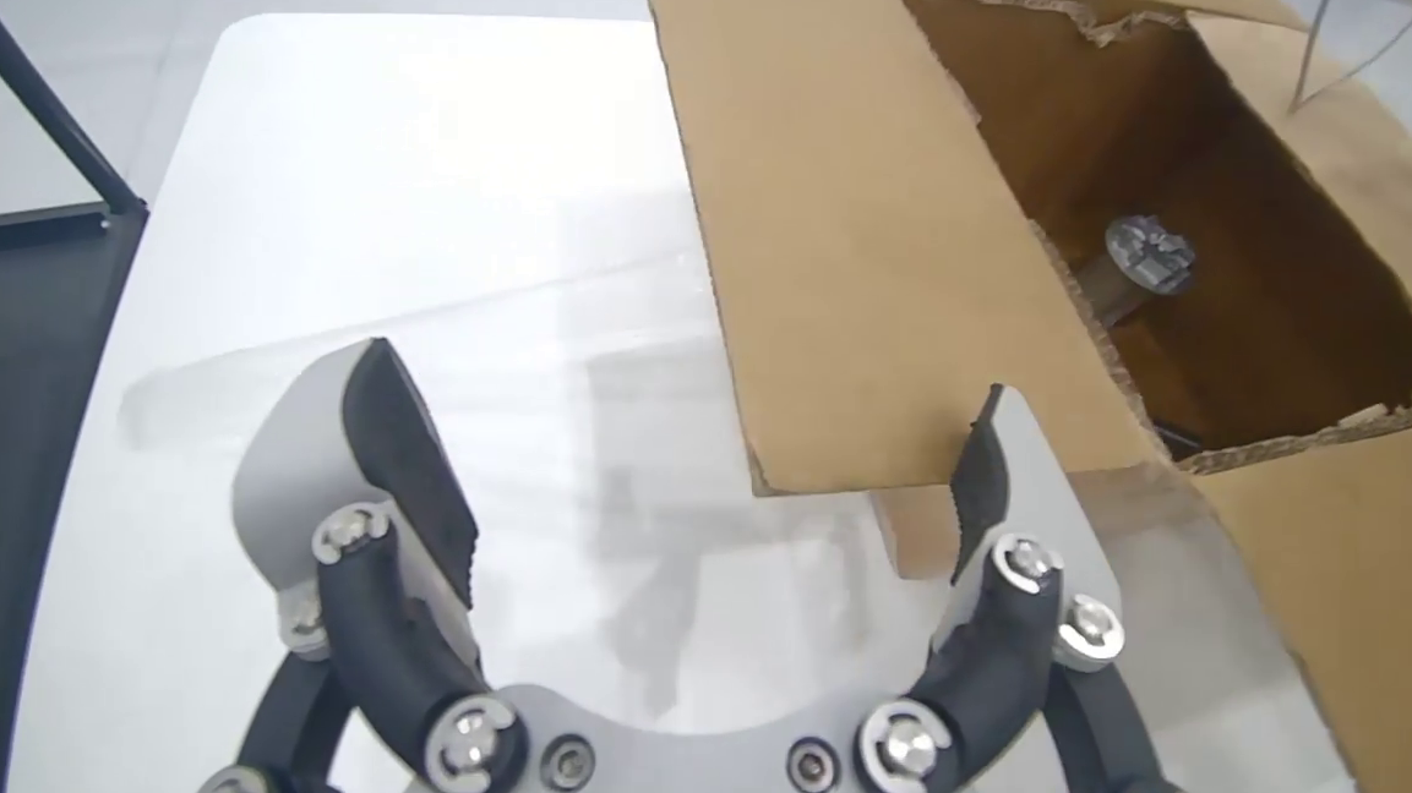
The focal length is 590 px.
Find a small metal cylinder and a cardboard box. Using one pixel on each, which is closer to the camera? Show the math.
Small metal cylinder: at (1144, 262), depth: about 33.1 cm
Cardboard box: at (910, 146), depth: about 19.3 cm
Depths: 19.3 < 33.1
Answer: cardboard box
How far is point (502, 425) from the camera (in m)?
0.288
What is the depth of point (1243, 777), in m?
0.261
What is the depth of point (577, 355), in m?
0.315
